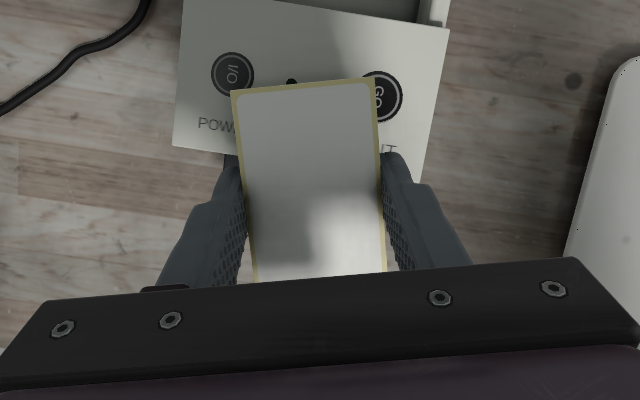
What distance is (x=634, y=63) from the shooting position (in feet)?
0.807

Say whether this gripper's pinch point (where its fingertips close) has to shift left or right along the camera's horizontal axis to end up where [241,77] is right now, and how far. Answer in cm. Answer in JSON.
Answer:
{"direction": "left", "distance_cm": 3.7}

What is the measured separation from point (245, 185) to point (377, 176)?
0.167 feet

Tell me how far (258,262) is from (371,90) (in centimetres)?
8.0

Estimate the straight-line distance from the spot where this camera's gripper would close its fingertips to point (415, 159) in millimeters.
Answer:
64

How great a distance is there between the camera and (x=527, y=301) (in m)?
0.068

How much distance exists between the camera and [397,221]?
0.120m

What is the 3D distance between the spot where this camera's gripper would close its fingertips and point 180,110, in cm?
8.4

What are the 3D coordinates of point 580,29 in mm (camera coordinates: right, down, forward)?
(178, -117, 260)

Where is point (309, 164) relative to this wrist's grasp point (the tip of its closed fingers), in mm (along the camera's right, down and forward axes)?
(-1, -5, -18)

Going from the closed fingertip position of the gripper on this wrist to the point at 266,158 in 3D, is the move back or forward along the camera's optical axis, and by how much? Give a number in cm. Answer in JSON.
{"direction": "back", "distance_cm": 1.8}

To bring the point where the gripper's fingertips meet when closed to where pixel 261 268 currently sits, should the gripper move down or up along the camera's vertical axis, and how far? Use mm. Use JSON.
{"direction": "down", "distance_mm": 36}

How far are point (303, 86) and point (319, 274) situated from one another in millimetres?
73

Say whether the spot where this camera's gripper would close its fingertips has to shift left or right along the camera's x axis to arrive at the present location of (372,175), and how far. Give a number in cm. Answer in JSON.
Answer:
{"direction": "right", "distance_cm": 2.3}

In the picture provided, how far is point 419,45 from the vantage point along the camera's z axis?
0.189m

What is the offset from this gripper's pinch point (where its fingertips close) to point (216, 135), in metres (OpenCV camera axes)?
(-0.051, -0.025, 0.033)

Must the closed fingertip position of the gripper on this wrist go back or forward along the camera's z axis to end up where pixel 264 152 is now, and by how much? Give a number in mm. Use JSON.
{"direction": "back", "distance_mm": 19}

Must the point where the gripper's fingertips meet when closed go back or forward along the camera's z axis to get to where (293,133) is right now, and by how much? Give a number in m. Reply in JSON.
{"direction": "back", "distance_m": 0.020}

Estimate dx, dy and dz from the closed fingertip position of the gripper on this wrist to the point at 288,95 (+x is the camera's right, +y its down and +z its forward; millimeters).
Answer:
(-9, -30, -23)

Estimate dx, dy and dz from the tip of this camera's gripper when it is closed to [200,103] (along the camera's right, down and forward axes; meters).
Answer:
(-0.058, -0.041, 0.031)
